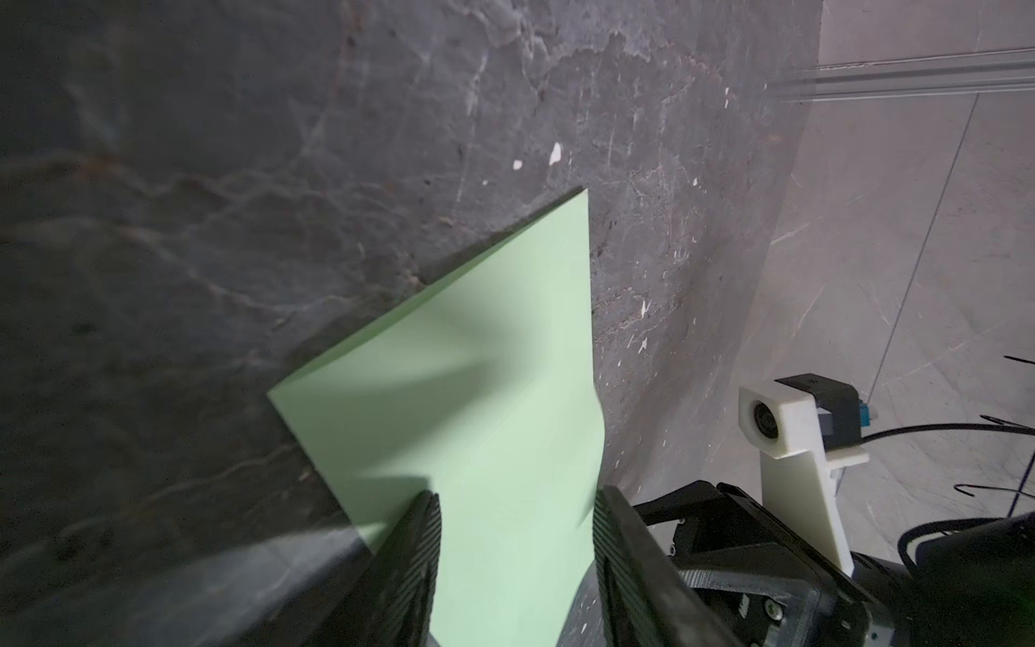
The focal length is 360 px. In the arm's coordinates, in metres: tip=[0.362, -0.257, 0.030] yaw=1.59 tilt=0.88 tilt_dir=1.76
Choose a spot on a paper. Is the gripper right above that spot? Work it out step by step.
Paper: at (475, 392)
Where the gripper would land: (464, 480)
Offset right in the picture ≈ 0.004 m
Offset up in the picture ≈ 0.026 m
Picture right, in the arm's axes = (cos(yaw), sin(yaw)) = (cos(1.59), sin(1.59)) = (-0.019, 1.000)
Picture up, in the arm's axes = (-sin(yaw), cos(yaw)) = (-1.000, -0.019)
Move = offset right × picture right + offset up × picture up = 0.004 × (-0.019, 1.000) + 0.026 × (-1.000, -0.019) = (-0.026, 0.004) m
Goal = tip + move = (0.362, -0.257) + (-0.026, 0.004) = (0.336, -0.253) m
Distance to move = √((-0.026)² + 0.004²) = 0.026 m
Lined up (within 0.02 m)? 0.026 ≥ 0.02, so no
